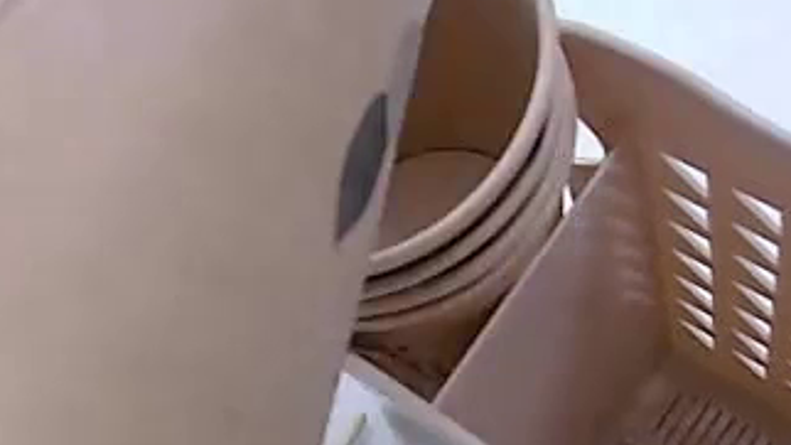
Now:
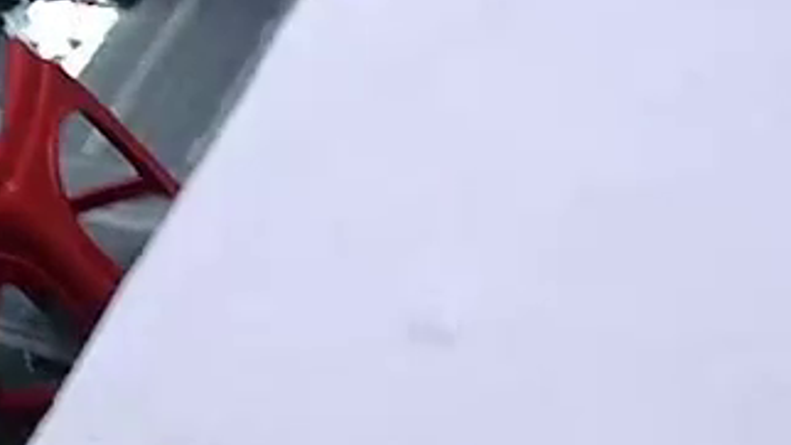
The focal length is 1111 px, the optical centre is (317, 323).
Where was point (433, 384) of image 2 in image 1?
out of view
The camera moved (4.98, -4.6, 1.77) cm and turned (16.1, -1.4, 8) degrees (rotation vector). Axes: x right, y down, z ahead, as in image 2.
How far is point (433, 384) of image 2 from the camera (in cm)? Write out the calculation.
Same point in image 1: out of view, so can't triangulate
Estimated depth ≈ 35.9 cm
